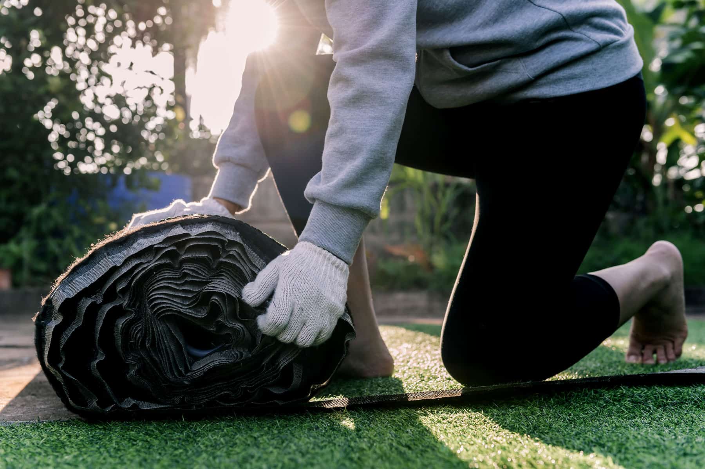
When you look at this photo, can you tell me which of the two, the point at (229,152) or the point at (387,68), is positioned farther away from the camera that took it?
The point at (229,152), I'd say.

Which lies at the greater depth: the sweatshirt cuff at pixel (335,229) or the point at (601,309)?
The point at (601,309) is more distant.

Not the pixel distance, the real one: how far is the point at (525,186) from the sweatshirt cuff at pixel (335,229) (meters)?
Approximately 0.39m.

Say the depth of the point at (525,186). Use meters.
The camera is 1.38m from the point at (525,186).

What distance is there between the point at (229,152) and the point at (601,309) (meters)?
0.78m

